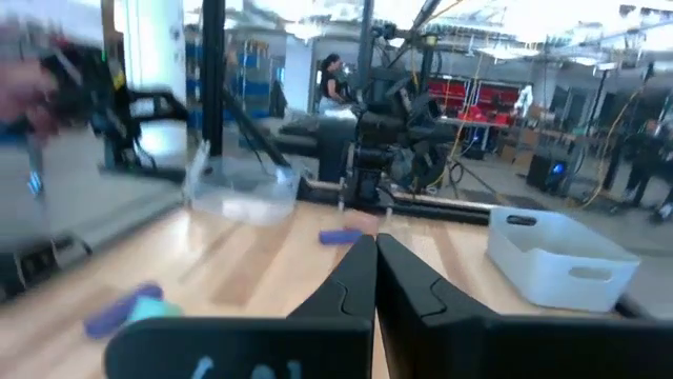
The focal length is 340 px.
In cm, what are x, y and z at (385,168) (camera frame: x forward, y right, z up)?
(75.5, 9.8, 5.1)

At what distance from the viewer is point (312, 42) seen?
13.243 ft

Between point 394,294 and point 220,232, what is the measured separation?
549mm

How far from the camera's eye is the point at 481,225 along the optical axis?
2.486 ft

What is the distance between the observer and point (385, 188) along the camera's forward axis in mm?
816

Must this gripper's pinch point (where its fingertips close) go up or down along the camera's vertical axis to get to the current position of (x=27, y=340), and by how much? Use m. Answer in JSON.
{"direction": "down", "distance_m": 0.118}

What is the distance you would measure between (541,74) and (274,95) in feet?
10.86

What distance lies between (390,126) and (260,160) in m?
0.34

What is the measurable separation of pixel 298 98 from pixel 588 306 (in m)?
4.12

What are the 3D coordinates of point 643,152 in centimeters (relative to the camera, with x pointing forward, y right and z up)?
(398.6, 355.0, 47.0)

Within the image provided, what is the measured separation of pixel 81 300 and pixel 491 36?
15.809 feet

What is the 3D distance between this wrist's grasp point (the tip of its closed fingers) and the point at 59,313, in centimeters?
39.9

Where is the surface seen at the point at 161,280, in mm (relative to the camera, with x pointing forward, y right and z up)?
(426, -224, -110)

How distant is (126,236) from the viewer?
52.5 cm

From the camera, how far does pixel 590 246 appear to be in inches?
21.31

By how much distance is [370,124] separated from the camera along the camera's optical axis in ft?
2.15

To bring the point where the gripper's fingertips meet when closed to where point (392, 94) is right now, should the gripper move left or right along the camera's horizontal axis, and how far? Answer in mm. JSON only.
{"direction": "right", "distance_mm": 75}

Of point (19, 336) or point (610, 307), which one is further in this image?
point (610, 307)

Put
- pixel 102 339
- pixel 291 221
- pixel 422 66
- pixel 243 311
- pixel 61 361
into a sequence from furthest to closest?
1. pixel 422 66
2. pixel 291 221
3. pixel 243 311
4. pixel 102 339
5. pixel 61 361

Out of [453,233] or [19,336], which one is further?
[453,233]

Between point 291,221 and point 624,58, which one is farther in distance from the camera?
point 624,58

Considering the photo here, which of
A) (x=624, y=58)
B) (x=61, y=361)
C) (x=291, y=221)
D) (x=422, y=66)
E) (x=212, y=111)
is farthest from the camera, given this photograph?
(x=624, y=58)

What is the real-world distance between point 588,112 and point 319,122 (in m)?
4.27

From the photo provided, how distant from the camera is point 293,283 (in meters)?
0.45

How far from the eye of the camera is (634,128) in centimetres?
398.5

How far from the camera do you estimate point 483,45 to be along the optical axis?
422.7 centimetres

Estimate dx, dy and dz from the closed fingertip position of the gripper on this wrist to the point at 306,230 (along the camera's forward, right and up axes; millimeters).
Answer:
(520, -73, -51)
